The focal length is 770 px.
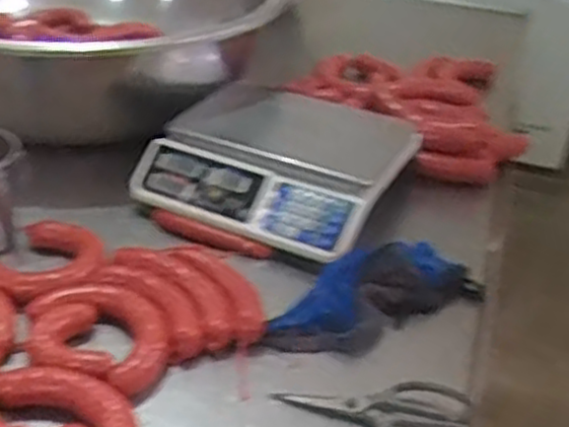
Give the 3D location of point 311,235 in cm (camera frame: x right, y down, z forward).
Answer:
(3.4, 2.8, 99.5)

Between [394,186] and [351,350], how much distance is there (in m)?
0.401

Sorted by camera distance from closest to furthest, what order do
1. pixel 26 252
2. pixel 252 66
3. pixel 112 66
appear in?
pixel 26 252, pixel 112 66, pixel 252 66

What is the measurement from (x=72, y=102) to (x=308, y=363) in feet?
1.930

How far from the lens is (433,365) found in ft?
3.024

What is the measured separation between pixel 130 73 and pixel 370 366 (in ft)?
1.857

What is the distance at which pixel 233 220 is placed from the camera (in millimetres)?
1032

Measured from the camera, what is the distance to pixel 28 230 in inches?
38.80

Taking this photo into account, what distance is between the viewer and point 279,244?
1.009 metres

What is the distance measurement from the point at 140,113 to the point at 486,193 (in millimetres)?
558

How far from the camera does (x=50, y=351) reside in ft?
2.566

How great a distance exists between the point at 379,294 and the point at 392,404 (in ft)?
0.573

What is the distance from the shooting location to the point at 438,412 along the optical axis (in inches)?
31.12

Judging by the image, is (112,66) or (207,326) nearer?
(207,326)

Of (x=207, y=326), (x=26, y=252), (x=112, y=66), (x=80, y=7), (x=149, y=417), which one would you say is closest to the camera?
(x=149, y=417)

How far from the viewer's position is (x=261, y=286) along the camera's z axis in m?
1.013

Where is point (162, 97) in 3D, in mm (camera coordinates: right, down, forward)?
(-189, -180, 1186)

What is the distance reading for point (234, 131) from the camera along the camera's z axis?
1.230 m

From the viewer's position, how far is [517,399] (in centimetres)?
190.4

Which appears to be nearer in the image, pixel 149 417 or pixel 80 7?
pixel 149 417

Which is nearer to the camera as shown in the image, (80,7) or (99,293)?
(99,293)

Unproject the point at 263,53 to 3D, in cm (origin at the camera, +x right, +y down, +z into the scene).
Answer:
(-3.7, -27.7, 134.9)

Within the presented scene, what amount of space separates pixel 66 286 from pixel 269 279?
0.875 ft
